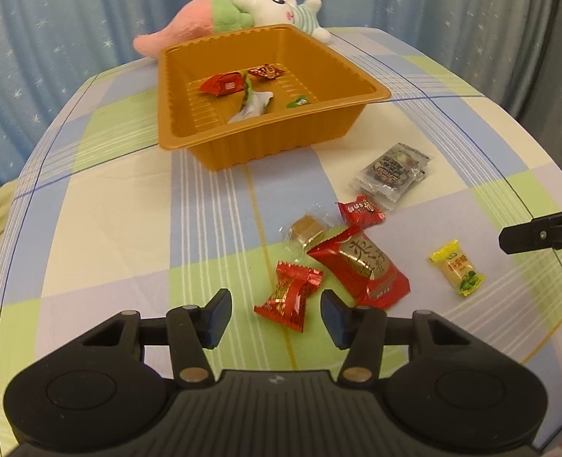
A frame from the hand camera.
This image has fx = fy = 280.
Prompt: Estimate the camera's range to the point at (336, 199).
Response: 9 inches.

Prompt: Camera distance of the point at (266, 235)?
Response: 9 inches.

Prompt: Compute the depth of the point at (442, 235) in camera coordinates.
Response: 8 inches.

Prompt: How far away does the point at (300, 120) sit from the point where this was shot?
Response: 9 inches.

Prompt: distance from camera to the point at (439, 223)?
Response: 9 inches.

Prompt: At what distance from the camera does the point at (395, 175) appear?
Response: 9 inches.

